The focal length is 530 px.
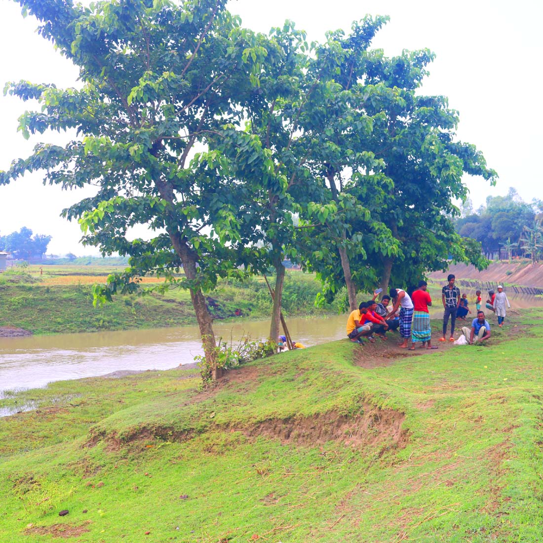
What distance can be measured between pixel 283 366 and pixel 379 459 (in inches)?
156

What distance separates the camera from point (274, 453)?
24.0ft

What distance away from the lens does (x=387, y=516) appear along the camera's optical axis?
4395 mm

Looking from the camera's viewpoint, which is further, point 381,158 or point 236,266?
point 381,158

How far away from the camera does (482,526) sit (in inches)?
146

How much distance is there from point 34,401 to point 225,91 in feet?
31.2

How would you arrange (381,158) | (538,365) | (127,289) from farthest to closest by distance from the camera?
(381,158) > (127,289) > (538,365)

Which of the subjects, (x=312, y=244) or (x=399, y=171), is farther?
(x=399, y=171)

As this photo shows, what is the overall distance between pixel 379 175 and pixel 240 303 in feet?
84.6

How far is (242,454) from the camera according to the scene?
751cm

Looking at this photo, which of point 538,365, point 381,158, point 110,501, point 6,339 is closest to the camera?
point 110,501

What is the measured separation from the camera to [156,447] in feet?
27.2

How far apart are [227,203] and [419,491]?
673 cm

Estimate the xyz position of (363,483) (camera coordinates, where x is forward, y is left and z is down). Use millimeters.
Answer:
(5656, -969, 2239)

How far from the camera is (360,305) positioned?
1159 cm

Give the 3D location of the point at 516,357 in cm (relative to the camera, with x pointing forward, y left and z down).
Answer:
(982, -451, 158)

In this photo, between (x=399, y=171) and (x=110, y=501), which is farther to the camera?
(x=399, y=171)

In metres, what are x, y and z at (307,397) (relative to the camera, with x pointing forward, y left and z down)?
(8.34, -0.57, 1.96)

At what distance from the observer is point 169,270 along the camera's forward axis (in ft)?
37.1

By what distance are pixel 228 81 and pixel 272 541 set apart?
840 centimetres

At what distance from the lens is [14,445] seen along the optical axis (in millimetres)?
10227

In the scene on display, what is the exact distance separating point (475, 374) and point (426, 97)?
925 cm

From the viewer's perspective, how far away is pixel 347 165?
13680mm
